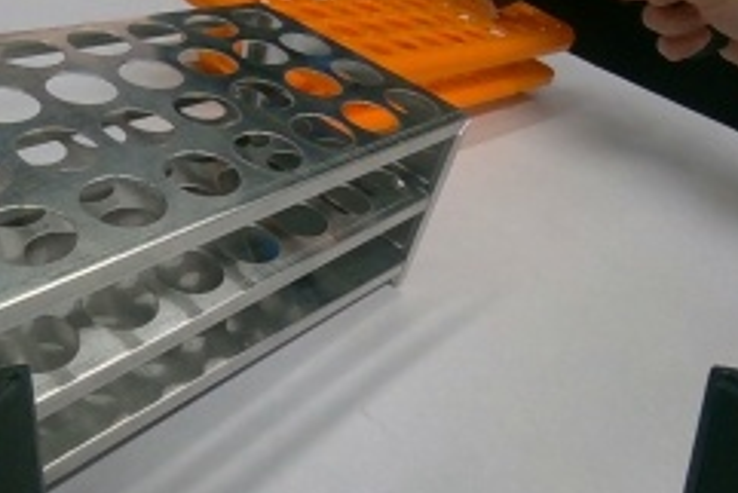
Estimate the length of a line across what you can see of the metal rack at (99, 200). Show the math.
Physical size ≈ 12.4 cm
Edge pixels: (23, 34), (74, 468)
Size in pixels = √((74 - 23)² + (468 - 34)²) = 437 px
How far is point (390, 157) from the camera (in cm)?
19.9
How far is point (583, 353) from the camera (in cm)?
26.9
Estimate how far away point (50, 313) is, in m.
0.151
